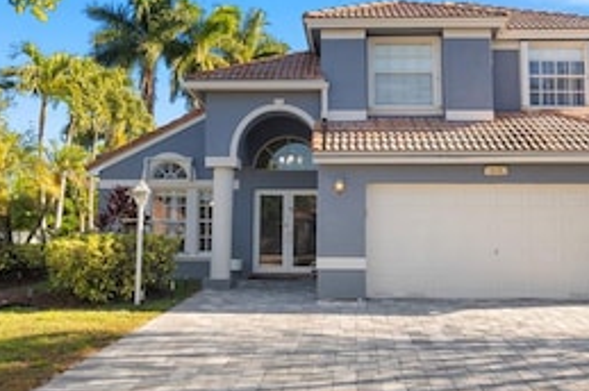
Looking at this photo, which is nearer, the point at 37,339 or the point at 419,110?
the point at 37,339

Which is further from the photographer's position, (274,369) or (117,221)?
(117,221)

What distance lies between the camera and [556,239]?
1433 centimetres

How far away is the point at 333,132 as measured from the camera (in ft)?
50.8

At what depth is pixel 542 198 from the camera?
14.4 meters

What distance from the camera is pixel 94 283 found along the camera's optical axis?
14447 millimetres

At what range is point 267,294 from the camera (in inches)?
619

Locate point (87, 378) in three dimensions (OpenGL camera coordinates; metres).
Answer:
(-2.36, -2.08, -8.17)

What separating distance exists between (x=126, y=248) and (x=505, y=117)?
9322mm

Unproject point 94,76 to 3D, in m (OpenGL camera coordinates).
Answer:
(-7.33, 4.43, -25.70)

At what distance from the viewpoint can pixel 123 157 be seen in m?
19.2

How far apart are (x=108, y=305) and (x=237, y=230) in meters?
5.25

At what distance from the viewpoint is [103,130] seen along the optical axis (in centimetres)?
3200

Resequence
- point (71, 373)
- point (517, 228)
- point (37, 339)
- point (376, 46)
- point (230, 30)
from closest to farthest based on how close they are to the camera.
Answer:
1. point (71, 373)
2. point (37, 339)
3. point (517, 228)
4. point (376, 46)
5. point (230, 30)

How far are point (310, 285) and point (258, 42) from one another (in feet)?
59.2

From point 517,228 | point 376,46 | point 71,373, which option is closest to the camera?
point 71,373

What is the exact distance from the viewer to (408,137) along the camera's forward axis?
14996 millimetres

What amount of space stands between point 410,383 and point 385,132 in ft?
27.6

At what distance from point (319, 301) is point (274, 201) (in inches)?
208

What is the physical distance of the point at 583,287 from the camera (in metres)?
14.2

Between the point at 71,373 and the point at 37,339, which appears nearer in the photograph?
the point at 71,373

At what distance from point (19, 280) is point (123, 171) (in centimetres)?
384

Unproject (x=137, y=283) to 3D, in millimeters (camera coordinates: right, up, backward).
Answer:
(-3089, -1707, -14000)
